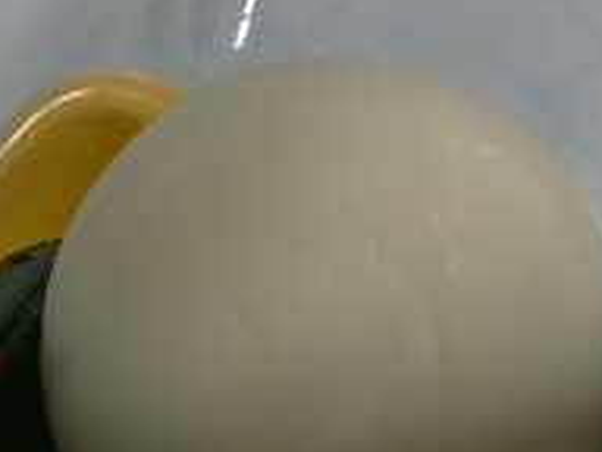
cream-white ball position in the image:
<337, 359>
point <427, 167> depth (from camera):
7.1 cm
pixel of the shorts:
Not in view
